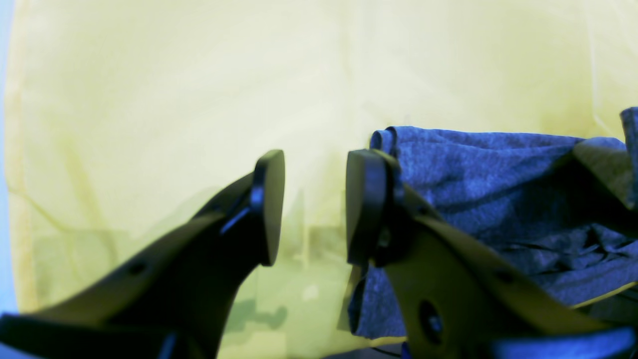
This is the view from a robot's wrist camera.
- Tell me which of the surface at (242, 119) and the surface at (451, 55) is more distant from the lens. Reply in plain English.
- The surface at (451, 55), it's more distant.
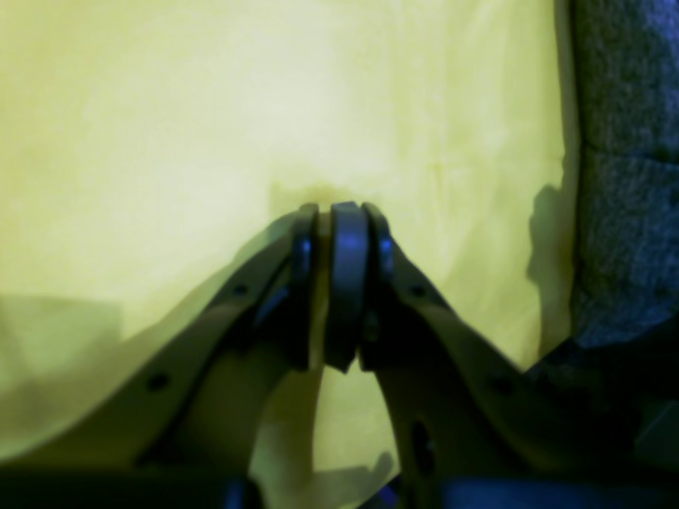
- Tell me which of the surface at (300, 66) and the surface at (105, 98) is more distant from the lens. Reply in plain English.
- The surface at (300, 66), it's more distant.
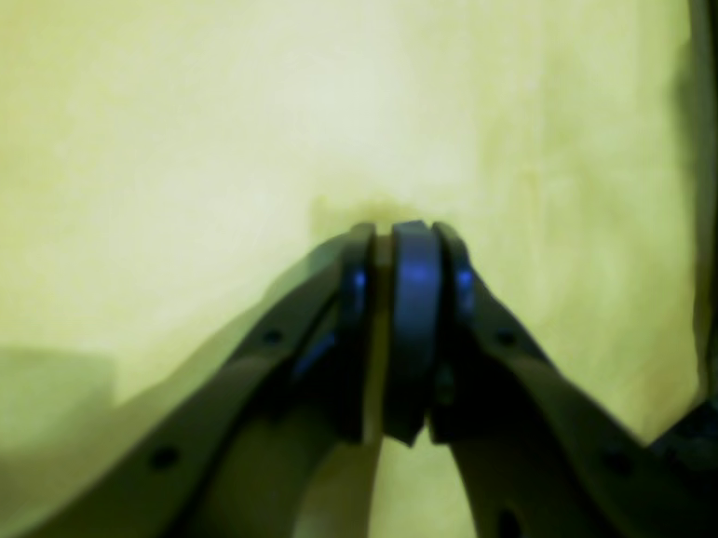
- Tell me which of the surface at (194, 365) and the surface at (260, 345) is more distant from the lens. Reply in plain English.
- The surface at (194, 365), it's more distant.
